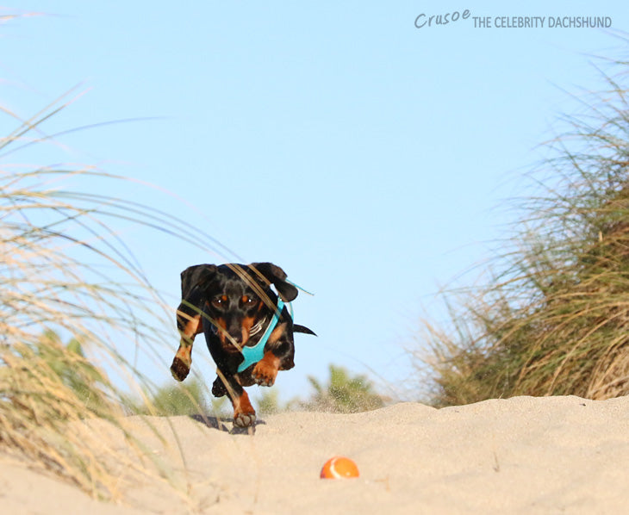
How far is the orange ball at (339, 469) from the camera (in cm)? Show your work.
Opposite edges: (320, 473), (359, 473)
Real span ≈ 12.9 cm
Span in the image = 359 - 320 = 39 px
Focal length ≈ 1710 px
Distance = focal length * real span / span in the image = 1710 * 12.9 / 39 = 565.6 cm
